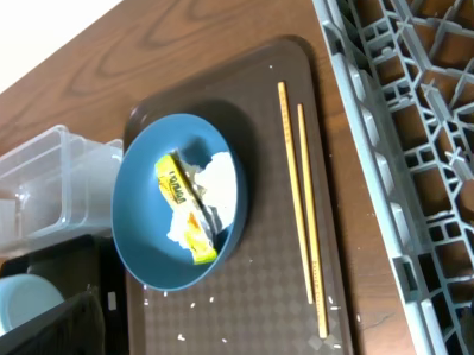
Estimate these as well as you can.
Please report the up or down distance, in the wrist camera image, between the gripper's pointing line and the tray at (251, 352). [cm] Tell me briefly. 26.4 centimeters down relative to the gripper axis.
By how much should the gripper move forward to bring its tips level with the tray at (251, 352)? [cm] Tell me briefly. It's 22.6 centimeters.
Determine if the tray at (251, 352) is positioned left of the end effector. yes
